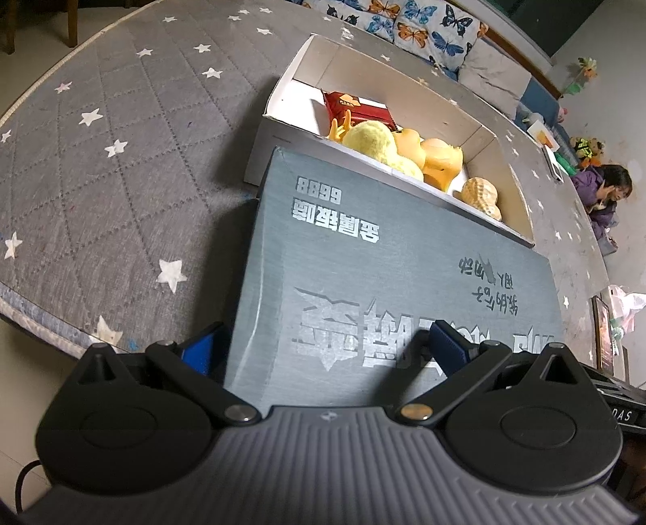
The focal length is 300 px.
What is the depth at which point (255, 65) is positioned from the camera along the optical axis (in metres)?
0.303

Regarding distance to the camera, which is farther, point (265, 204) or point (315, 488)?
point (265, 204)

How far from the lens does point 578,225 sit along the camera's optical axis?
1.780 ft

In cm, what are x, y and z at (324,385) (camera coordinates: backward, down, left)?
(-11.6, 5.4, 0.2)

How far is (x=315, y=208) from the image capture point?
148mm

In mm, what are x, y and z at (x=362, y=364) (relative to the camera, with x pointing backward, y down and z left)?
(-126, 49, -15)

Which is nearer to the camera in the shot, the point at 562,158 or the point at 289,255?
the point at 289,255

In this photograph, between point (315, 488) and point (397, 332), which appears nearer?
point (315, 488)

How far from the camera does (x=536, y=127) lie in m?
1.784

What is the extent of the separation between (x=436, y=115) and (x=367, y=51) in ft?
0.782

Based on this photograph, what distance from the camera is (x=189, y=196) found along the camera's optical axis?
0.655 ft

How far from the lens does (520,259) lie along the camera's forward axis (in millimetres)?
205

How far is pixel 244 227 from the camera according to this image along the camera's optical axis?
20.7 centimetres

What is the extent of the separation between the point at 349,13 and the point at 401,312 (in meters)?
1.784

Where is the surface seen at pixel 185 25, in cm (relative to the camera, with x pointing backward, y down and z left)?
(-30.4, -32.9, 20.7)

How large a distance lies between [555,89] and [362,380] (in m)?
3.191

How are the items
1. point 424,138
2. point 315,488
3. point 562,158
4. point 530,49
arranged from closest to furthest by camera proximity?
point 315,488 → point 424,138 → point 562,158 → point 530,49

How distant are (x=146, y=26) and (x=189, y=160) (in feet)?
0.986

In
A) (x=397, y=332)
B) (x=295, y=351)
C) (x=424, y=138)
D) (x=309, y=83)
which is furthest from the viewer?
(x=424, y=138)

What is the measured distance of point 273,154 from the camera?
0.499 feet

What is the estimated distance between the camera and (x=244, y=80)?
11.13 inches

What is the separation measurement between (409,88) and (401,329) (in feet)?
0.940
